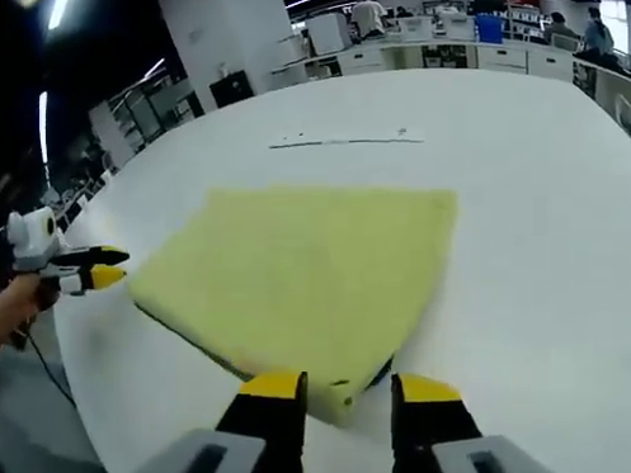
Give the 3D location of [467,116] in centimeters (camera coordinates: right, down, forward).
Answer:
(26.3, -22.0, 38.3)

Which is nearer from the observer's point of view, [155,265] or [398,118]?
[155,265]

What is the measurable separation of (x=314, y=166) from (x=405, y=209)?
0.178 m

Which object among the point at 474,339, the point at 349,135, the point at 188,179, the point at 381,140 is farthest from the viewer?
the point at 188,179

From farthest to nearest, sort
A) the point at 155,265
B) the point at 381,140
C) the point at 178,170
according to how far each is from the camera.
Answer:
1. the point at 178,170
2. the point at 381,140
3. the point at 155,265

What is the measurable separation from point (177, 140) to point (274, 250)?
1147 mm

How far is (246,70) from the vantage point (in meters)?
2.321

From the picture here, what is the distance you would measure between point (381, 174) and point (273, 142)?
0.964 feet

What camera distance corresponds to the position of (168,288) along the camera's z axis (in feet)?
0.949

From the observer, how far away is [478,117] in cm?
37.0

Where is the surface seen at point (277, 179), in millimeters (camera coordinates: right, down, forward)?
(-58, -86, 393)

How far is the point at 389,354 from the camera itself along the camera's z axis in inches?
6.00

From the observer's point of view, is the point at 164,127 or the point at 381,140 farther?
the point at 164,127

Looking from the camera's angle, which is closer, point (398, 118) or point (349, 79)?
point (398, 118)

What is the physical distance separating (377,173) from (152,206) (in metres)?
0.504

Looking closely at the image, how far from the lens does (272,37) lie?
7.977ft

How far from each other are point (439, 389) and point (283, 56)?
2.791 m

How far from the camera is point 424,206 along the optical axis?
24.7 centimetres

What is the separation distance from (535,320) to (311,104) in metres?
0.709

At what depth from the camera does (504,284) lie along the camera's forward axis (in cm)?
16.3

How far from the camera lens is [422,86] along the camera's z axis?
566 millimetres

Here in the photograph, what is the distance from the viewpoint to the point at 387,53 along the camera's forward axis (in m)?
1.855

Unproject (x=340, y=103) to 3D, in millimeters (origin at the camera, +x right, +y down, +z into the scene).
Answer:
(56, -334, 607)
